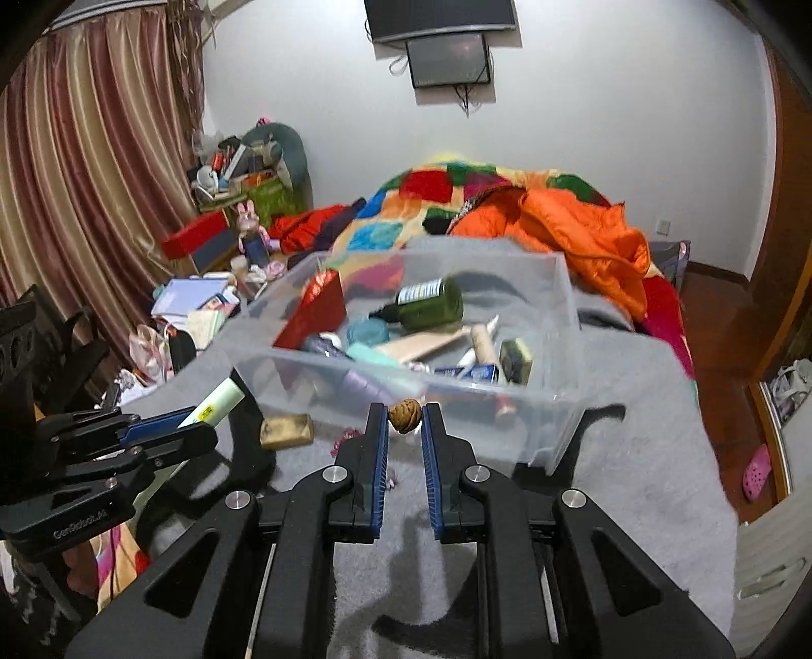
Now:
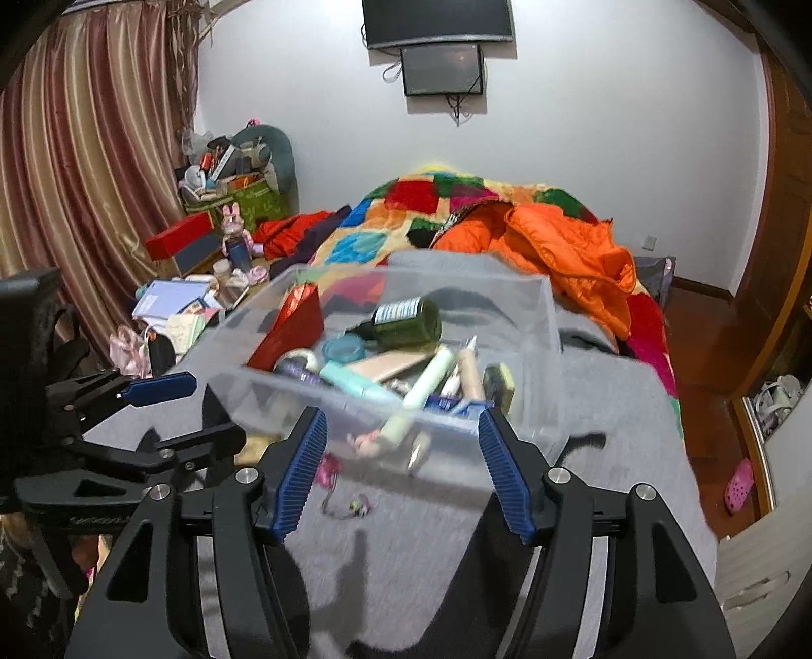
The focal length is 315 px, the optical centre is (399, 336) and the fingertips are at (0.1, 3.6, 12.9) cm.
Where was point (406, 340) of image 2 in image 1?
[430, 321]
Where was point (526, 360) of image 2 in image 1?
[546, 339]
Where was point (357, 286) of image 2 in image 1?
[377, 272]
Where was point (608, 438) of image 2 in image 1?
[627, 410]
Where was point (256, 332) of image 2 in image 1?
[279, 320]
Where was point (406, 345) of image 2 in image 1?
[430, 326]
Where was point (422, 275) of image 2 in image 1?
[441, 258]
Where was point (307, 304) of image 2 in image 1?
[329, 290]
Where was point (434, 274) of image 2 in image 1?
[452, 258]
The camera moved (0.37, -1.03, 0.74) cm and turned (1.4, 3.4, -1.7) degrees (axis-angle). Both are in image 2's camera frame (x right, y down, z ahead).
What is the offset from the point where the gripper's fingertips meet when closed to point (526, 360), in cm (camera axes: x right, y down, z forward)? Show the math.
In image 1: (546, 339)
Lens distortion: too large to triangulate
Depth ~ 26.4 cm
Right of the camera ~ 11.3 cm
Down from the camera ~ 2.1 cm
From the fingertips = (right, down, depth) - fingertips = (11.3, 2.1, 26.4) - (0.1, 3.6, 12.9) = (11.2, -1.5, 13.5) cm
Is that point where the fingertips would close? no
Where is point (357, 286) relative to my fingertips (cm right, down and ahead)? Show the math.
In image 1: (377, 272)
Lens distortion: small
Without the rotation = (377, 272) rotated by (-1.4, -3.4, 1.7) degrees = (360, 279)
Disparity in y = 279 - 286 = -7 px, too small to triangulate
Depth ~ 30.6 cm
Right of the camera = (x - centre x) * depth / focal length = (357 - 399) * 30.6 / 315 = -4.1 cm
Down from the camera = (y - centre y) * depth / focal length = (286 - 336) * 30.6 / 315 = -4.9 cm
From the fingertips = (right, down, depth) - fingertips = (-4.1, -4.9, 30.6) - (0.1, 3.6, 12.9) = (-4.2, -8.5, 17.7) cm
Is that point where the fingertips would close? no
